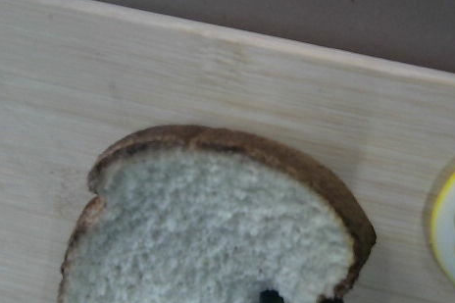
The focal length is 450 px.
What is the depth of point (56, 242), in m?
0.162
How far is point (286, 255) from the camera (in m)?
0.132
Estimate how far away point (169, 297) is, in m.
0.143
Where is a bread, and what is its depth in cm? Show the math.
Position in the image: (186, 244)
Endpoints: (68, 248), (344, 295)
Apparent span = sqrt((344 - 68)^2 + (295 - 248)^2) = 280 px
Actual span: about 9.0 cm
Distance from the camera = focal length * actual span / apparent span = 450 * 9.0 / 280 = 14.5 cm
